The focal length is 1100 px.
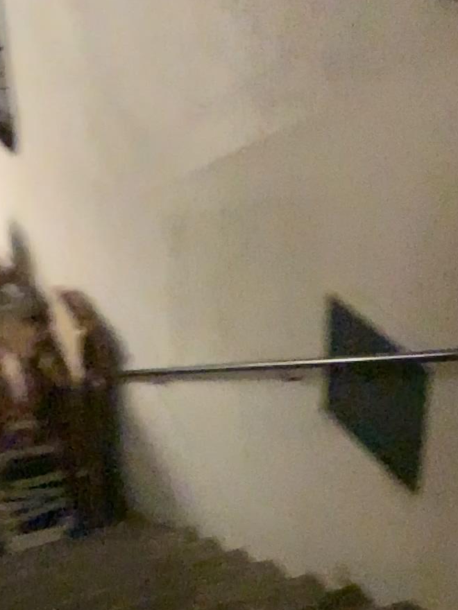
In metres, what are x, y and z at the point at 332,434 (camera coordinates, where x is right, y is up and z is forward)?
(0.35, -0.43, 3.67)

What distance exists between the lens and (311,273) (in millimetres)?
3551

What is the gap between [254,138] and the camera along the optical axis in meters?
3.67

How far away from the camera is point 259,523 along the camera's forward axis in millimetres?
4286

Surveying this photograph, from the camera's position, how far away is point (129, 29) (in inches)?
174

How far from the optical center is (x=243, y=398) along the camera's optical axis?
13.9 feet

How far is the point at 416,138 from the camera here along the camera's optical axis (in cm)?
289

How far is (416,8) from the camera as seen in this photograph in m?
2.76

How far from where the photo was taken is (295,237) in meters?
3.58

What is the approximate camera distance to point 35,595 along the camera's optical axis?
4.72 metres
